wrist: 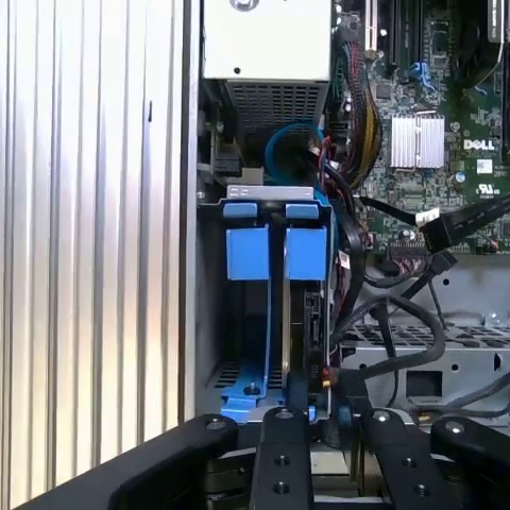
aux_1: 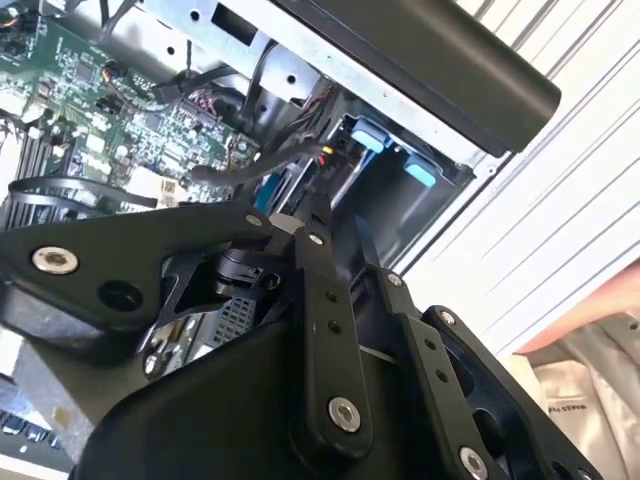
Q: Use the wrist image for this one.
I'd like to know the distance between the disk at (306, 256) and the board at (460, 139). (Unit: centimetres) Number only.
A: 21.4
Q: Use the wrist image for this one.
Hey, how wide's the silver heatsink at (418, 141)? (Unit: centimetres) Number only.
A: 4.2
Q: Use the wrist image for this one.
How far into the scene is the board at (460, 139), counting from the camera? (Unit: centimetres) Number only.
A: 34.9
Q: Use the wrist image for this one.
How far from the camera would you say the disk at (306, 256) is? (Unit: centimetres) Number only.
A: 21.4
